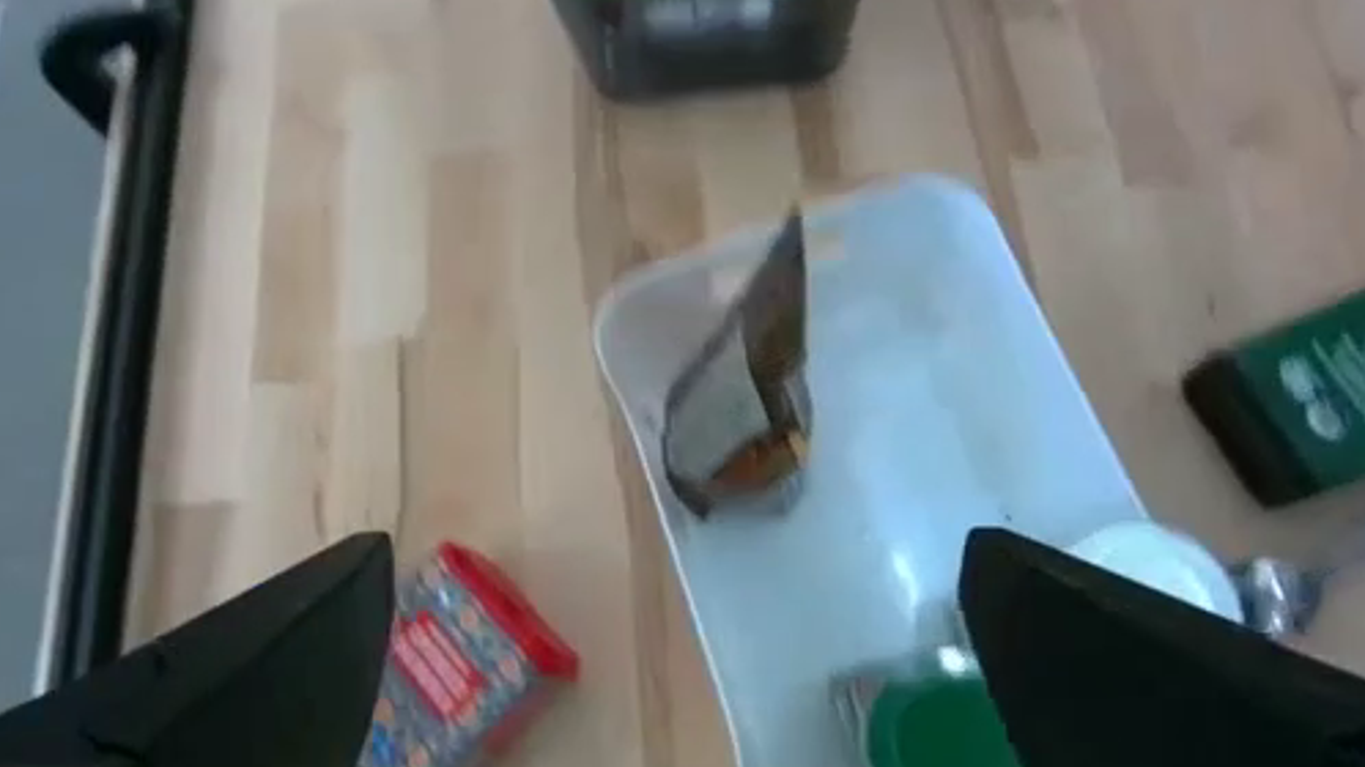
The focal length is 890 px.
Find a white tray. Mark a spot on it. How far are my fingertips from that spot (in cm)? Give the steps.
Where the fingertips would meet: pixel (682, 566), depth ≈ 11.0 cm
White tray: pixel (960, 442), depth ≈ 34.4 cm
Forward = object depth − fingertip depth = 34.4 − 11.0 = 23.4 cm
Right of the fingertips ≈ 13.0 cm
Down from the fingertips ≈ -0.7 cm
Straight-line distance = √(forward² + right² + down²) = √(23.4² + 13.0² + (-0.7)²) = 26.8 cm
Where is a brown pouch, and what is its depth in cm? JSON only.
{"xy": [735, 447], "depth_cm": 31.3}
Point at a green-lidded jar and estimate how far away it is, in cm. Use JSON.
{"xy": [936, 754], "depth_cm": 21.7}
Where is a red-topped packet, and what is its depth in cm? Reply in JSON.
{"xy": [478, 661], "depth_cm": 31.3}
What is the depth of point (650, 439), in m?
0.317
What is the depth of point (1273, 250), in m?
0.348
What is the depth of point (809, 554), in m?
0.343
